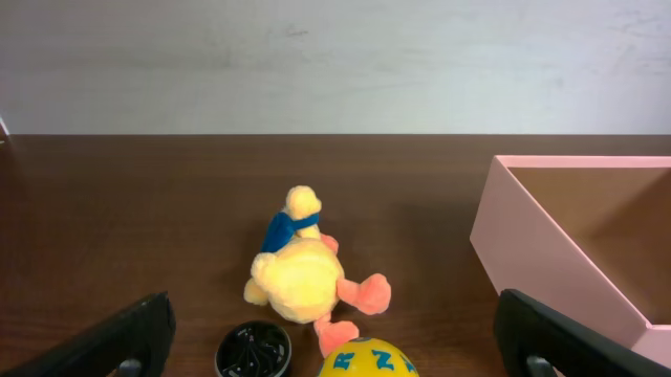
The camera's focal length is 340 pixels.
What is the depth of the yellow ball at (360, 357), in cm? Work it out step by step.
Physical size ~ 4.6 cm
Endpoints: (326, 357), (406, 357)
Apparent size = 406 - 326 = 80 px
Distance = focal length * physical size / apparent size = 340 * 4.6 / 80 = 19.5 cm
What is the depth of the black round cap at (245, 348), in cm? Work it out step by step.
Physical size ~ 5.0 cm
Endpoints: (218, 348), (290, 348)
Apparent size = 290 - 218 = 72 px
Distance = focal length * physical size / apparent size = 340 * 5.0 / 72 = 23.6 cm
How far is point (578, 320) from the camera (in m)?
0.215
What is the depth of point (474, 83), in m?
0.583
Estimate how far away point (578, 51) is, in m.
0.560
